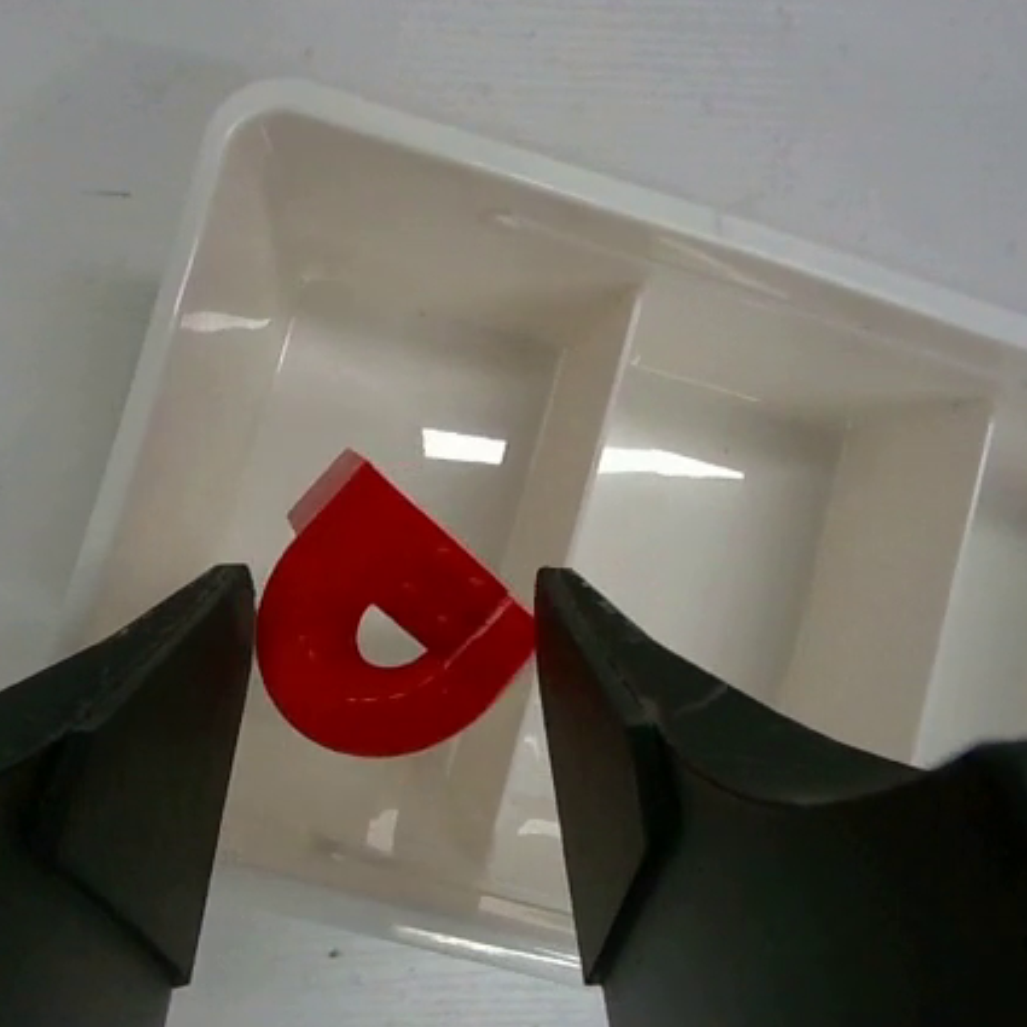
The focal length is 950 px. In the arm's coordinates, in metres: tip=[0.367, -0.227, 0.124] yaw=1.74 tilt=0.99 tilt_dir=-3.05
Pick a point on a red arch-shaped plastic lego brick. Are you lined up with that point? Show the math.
Red arch-shaped plastic lego brick: at (392, 718)
Going straight down, the gripper lands at: (398, 586)
Gap right in the picture ≈ -0.001 m
Gap up in the picture ≈ -0.023 m
Picture right, in the arm's axes = (cos(yaw), sin(yaw)) = (cos(1.74), sin(1.74)) = (-0.168, 0.986)
Picture up, in the arm's axes = (-sin(yaw), cos(yaw)) = (-0.986, -0.168)
Move = gap right · picture right + gap up · picture up = -0.001 · (-0.168, 0.986) + (-0.023) · (-0.986, -0.168) = (0.023, 0.003) m
New position = tip + move = (0.367, -0.227) + (0.023, 0.003) = (0.390, -0.224) m
Distance to move = √(0.023² + 0.003²) = 0.023 m
Lined up (within 0.02 m)? 0.023 ≥ 0.02, so no
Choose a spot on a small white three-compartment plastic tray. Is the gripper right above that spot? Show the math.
Small white three-compartment plastic tray: at (462, 151)
Going straight down, the gripper lands at: (398, 586)
Gap right in the picture ≈ 0.011 m
Gap up in the picture ≈ 0.078 m
Picture right, in the arm's axes = (cos(yaw), sin(yaw)) = (cos(1.74), sin(1.74)) = (-0.168, 0.986)
Picture up, in the arm's axes = (-sin(yaw), cos(yaw)) = (-0.986, -0.168)
Move = gap right · picture right + gap up · picture up = 0.011 · (-0.168, 0.986) + 0.078 · (-0.986, -0.168) = (-0.079, -0.002) m
New position = tip + move = (0.367, -0.227) + (-0.079, -0.002) = (0.288, -0.229) m
Distance to move = √((-0.079)² + (-0.002)²) = 0.079 m
Lined up (within 0.02 m)? 0.079 ≥ 0.02, so no
